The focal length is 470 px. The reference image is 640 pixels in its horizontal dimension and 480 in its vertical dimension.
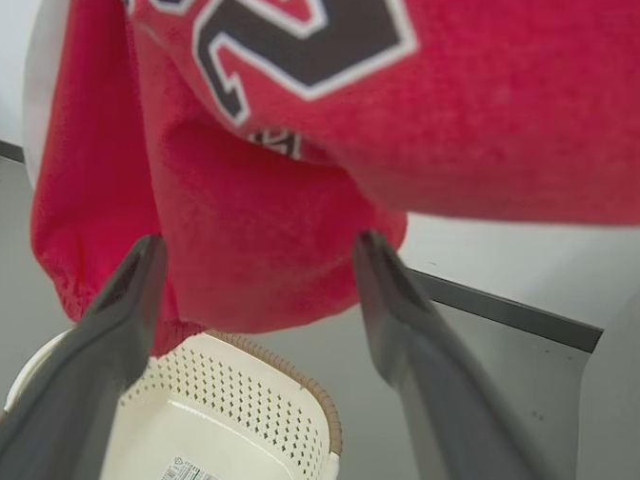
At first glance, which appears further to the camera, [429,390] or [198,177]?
[198,177]

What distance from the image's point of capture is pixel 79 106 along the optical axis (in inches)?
4.59

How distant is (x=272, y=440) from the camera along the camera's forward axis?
20.96 inches

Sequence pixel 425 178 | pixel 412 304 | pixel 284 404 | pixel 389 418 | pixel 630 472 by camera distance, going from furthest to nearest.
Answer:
1. pixel 389 418
2. pixel 284 404
3. pixel 630 472
4. pixel 412 304
5. pixel 425 178

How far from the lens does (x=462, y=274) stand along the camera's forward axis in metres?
0.679

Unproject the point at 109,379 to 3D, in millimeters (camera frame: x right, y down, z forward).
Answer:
(-34, 23, 74)

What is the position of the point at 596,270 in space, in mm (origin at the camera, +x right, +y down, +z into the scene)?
(308, 34, 596)

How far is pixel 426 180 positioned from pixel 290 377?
0.409 m

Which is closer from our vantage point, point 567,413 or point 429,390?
point 429,390

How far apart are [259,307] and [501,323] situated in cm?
62.9

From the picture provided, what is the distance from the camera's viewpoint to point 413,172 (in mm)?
66

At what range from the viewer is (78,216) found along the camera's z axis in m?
0.138

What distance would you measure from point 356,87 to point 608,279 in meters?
0.627

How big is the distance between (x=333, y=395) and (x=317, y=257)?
518mm

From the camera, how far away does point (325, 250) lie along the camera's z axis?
127mm

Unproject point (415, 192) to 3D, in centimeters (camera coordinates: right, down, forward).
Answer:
(1.3, -0.7, 7.1)

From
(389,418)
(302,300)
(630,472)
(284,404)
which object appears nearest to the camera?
(302,300)

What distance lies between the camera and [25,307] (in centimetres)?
67.9

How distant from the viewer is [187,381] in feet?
1.822

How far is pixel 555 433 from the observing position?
598 millimetres

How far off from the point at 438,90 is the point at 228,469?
1.814 ft

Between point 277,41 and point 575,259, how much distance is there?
61.0 cm
